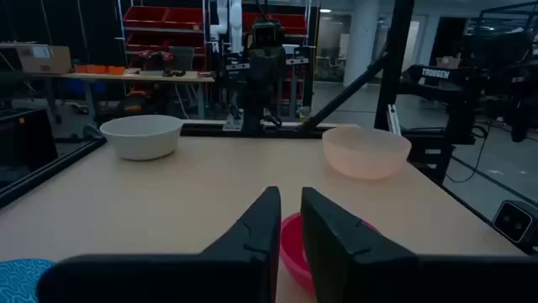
Quick check: width of the peach-orange bowl at (361, 160), in centimetres?

15.2

